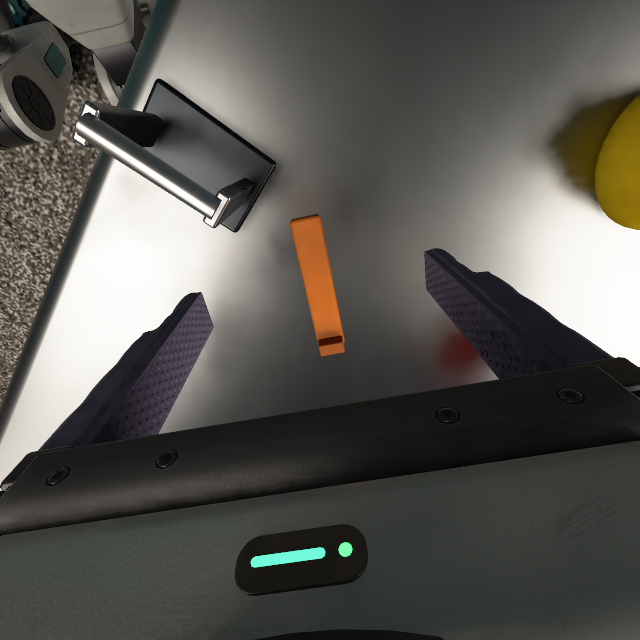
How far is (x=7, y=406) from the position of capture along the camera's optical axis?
0.35 meters

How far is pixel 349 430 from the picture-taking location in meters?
0.07

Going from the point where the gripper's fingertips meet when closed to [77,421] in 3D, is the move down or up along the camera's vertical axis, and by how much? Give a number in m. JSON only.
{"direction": "down", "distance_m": 0.049}

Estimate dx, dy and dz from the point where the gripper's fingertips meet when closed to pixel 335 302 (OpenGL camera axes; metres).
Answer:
(0.013, -0.006, -0.016)

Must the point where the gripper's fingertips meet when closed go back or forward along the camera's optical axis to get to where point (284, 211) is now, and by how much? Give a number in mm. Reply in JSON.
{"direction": "forward", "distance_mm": 63}

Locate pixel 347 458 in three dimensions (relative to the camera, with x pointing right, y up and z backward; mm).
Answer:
(5, -26, -66)

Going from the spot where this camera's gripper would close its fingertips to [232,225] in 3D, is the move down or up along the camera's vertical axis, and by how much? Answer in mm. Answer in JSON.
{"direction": "up", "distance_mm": 53}

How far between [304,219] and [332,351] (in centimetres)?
8.3

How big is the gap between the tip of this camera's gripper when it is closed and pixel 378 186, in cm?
11.1

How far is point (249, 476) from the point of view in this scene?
0.07m

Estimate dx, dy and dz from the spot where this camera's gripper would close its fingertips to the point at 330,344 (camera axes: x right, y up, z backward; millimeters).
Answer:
(10, -33, -18)

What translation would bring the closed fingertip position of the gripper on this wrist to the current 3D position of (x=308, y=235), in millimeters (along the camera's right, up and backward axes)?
(-4, 31, 4)

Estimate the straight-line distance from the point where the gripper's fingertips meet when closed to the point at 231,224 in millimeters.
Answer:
101

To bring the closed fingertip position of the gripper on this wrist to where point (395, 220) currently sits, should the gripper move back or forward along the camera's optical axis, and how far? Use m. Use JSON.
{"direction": "forward", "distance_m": 0.069}

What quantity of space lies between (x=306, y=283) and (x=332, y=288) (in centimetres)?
1.6

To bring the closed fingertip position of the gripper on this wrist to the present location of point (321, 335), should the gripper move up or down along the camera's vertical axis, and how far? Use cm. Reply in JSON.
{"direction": "down", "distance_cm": 2.8}

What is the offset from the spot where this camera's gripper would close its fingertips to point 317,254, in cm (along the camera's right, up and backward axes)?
(0.2, 2.1, -0.1)

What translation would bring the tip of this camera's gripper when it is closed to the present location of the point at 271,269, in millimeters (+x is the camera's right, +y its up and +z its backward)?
(-37, 24, -84)

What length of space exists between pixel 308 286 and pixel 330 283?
0.045 ft

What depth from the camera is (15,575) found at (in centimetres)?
5.6
